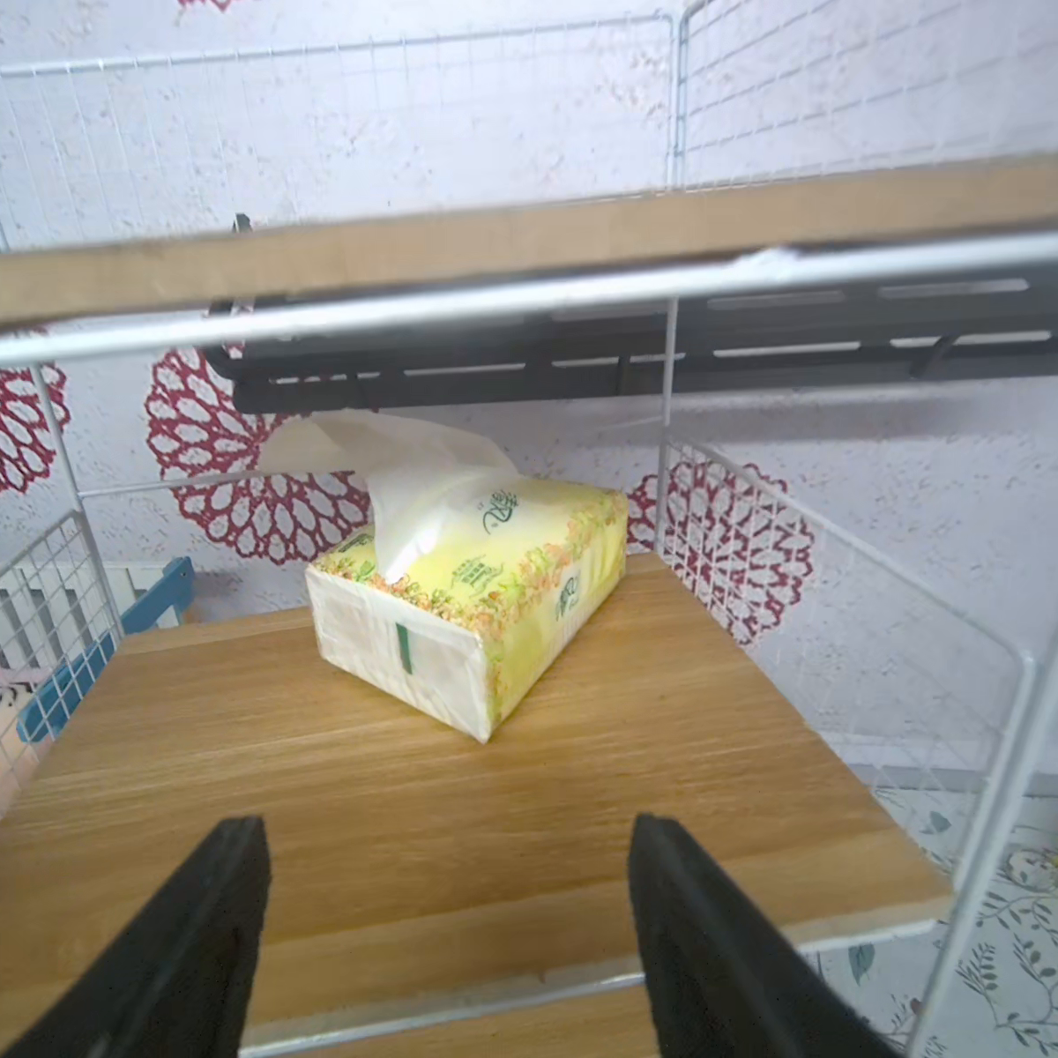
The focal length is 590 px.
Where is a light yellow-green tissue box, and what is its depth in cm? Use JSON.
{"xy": [450, 637], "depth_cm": 21.1}
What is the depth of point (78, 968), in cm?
16.5
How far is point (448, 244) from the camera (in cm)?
8.6
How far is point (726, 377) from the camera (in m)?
0.327
